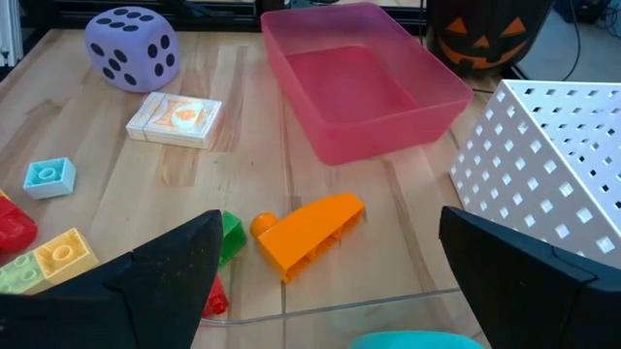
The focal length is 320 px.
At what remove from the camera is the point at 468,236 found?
0.299 ft

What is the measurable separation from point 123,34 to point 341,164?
0.962ft

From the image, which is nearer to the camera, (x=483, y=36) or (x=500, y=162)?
(x=500, y=162)

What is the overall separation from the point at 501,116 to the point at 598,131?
0.435 feet

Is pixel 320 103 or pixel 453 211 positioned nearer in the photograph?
pixel 453 211

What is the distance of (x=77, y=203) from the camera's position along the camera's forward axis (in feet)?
1.00

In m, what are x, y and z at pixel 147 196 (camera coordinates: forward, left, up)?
(0.316, 0.162, -0.023)

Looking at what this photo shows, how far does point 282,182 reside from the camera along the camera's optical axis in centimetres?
33.8

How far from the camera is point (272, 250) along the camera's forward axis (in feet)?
0.84

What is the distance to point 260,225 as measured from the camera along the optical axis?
272mm

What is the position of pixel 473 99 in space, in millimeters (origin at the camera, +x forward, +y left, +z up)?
(454, -237, 106)

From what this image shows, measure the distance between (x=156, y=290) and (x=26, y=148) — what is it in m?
0.40

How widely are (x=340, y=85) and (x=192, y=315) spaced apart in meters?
0.41

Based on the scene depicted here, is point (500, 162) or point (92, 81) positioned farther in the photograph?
point (92, 81)

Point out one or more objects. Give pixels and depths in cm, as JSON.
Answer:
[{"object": "orange block", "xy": [306, 233], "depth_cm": 26.9}]

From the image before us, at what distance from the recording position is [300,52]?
50.4 cm

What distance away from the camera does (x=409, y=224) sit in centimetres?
31.4

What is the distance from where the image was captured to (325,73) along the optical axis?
0.47 meters
